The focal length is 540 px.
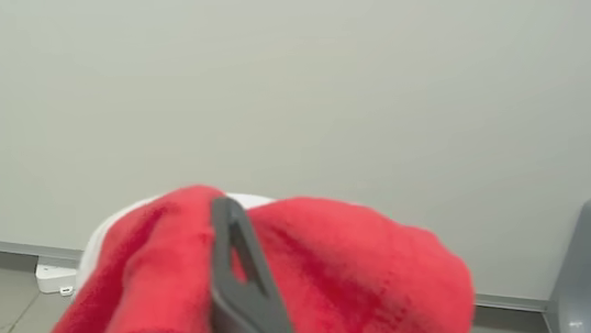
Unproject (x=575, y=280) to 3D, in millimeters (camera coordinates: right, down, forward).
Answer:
(328, 136, 682)

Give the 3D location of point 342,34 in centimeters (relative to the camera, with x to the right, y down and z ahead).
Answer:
(4.4, -13.2, 55.5)

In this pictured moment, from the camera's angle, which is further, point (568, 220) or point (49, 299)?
point (49, 299)

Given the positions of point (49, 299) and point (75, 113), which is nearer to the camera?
point (75, 113)

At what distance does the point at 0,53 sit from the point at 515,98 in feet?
1.885

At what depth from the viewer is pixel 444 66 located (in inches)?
22.14

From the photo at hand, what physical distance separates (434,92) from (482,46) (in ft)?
0.203

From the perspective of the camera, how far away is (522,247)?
0.673 metres

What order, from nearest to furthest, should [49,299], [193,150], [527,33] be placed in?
[527,33] < [193,150] < [49,299]

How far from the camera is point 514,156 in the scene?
1.997ft

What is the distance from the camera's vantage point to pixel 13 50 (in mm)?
597

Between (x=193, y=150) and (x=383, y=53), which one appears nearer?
(x=383, y=53)

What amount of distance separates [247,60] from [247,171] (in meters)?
0.142

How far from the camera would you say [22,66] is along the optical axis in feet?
1.998

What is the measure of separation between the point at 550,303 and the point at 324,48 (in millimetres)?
433

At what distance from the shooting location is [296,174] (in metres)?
0.649

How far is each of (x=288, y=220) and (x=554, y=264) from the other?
0.650 m

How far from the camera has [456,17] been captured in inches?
21.11

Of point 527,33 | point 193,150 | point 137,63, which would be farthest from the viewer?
point 193,150

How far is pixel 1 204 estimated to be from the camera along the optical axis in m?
0.735

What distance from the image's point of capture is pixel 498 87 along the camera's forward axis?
1.870 feet

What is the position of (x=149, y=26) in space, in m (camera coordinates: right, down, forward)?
(-0.158, -0.151, 0.569)

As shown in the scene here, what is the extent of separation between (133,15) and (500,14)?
1.192 ft
